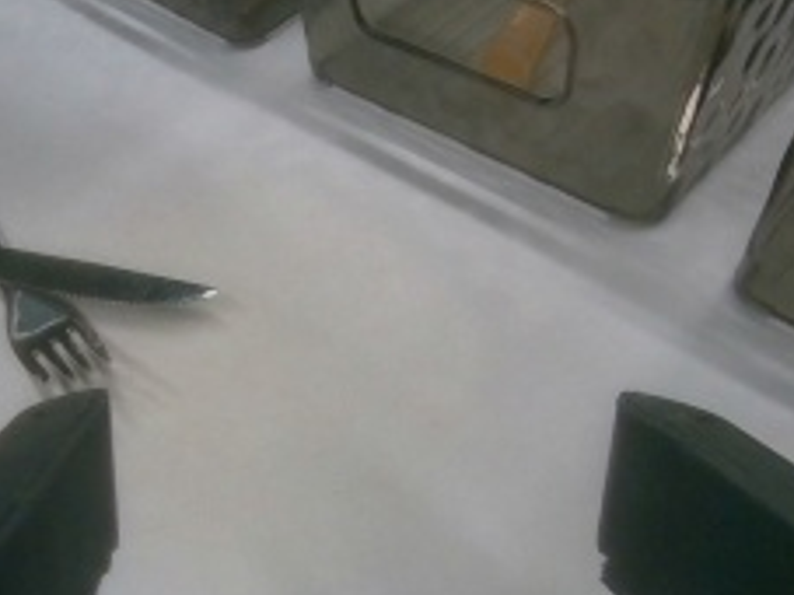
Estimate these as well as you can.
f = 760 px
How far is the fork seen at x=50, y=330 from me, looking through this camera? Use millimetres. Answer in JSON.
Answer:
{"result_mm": 247}
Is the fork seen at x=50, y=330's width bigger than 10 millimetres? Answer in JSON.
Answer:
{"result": true}
